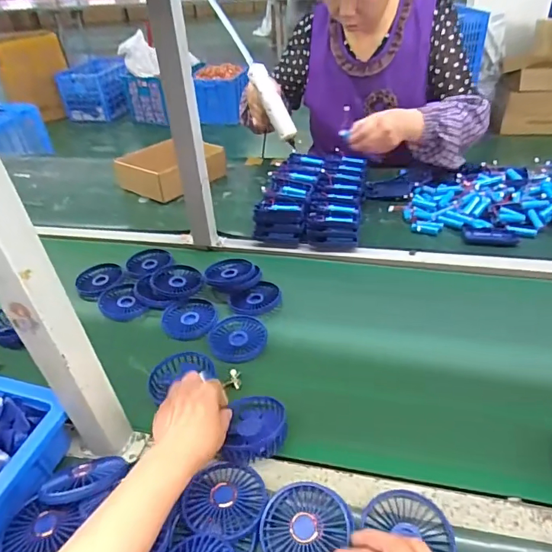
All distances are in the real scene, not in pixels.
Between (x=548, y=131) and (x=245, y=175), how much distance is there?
2.072 metres

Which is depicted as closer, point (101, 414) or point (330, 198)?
point (101, 414)

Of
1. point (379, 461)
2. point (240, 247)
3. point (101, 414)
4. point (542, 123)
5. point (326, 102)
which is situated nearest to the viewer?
point (101, 414)

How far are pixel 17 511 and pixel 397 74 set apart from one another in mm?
979

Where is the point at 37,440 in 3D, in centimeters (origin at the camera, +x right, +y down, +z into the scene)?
(-24.9, 17.2, 46.7)

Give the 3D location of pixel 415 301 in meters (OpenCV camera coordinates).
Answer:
(0.240, 0.044, 0.770)

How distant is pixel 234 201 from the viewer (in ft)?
3.282

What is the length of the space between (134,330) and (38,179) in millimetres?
668

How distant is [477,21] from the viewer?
2.062 meters

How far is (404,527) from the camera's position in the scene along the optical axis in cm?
44.2

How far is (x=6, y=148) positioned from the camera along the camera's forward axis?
6.351 ft

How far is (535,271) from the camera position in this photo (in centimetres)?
77.8

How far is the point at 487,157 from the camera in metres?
2.601

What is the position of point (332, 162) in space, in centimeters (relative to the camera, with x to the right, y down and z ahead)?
(12.8, -25.6, 101.0)

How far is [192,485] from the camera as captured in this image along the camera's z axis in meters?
0.479

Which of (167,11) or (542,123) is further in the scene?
(542,123)

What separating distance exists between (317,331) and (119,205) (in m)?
0.577

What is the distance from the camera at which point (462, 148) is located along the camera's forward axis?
3.041 ft

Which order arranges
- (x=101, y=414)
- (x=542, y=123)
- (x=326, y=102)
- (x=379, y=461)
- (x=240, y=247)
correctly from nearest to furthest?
1. (x=101, y=414)
2. (x=379, y=461)
3. (x=240, y=247)
4. (x=326, y=102)
5. (x=542, y=123)

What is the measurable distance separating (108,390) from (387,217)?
609mm

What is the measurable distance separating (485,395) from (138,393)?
0.570 metres

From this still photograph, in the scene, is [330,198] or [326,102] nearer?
[330,198]

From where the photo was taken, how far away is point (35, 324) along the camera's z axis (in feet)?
1.312
